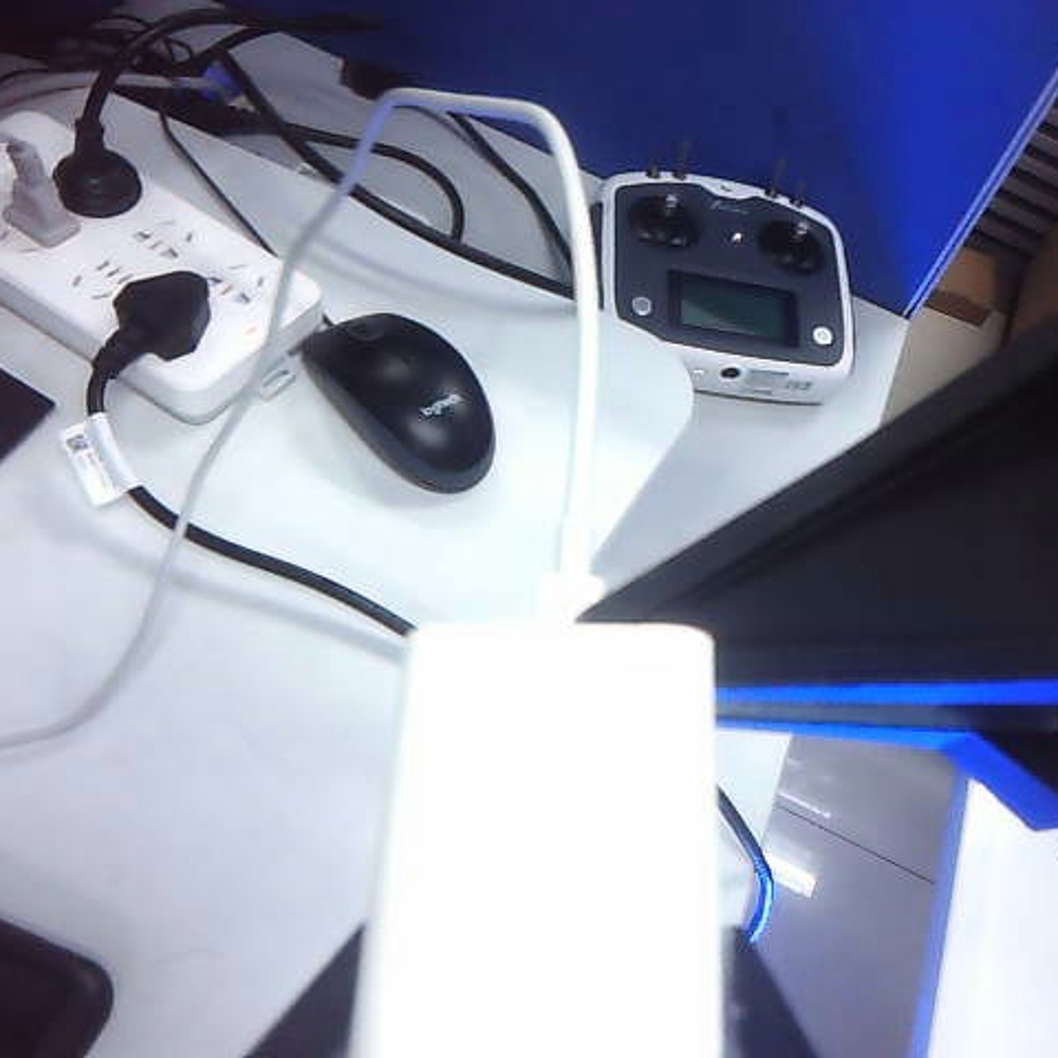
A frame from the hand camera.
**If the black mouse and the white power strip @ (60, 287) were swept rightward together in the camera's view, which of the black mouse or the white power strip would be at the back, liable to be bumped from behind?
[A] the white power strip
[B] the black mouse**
A

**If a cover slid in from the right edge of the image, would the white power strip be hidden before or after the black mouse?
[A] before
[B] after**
B

